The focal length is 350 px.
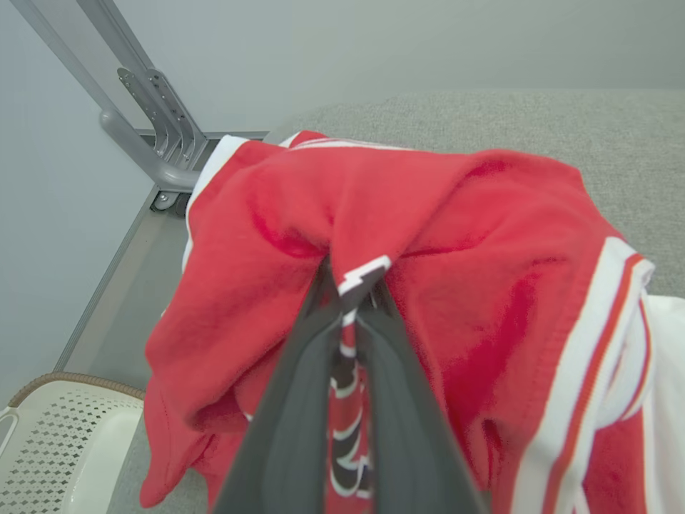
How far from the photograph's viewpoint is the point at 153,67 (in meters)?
0.527

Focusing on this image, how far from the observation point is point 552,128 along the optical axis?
232mm

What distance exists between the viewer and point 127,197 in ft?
1.926

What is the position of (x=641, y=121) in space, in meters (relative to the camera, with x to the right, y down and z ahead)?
(0.198, -0.089, 0.223)

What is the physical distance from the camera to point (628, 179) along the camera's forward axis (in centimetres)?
20.1

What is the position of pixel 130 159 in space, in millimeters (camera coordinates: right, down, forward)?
(-361, -166, 579)

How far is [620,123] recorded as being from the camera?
0.225 metres

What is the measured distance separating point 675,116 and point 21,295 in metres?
0.709

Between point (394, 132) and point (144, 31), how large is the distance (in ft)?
1.475

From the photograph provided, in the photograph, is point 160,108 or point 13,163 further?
point 160,108

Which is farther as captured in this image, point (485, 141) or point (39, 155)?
point (39, 155)

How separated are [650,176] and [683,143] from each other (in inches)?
1.54

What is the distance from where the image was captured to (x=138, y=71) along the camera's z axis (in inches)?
20.84

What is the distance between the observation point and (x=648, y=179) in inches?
7.84

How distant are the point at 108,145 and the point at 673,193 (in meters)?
0.670

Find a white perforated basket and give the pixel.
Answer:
(46,442)

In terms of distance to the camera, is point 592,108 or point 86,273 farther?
point 86,273

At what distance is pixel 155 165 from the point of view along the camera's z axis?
0.615m
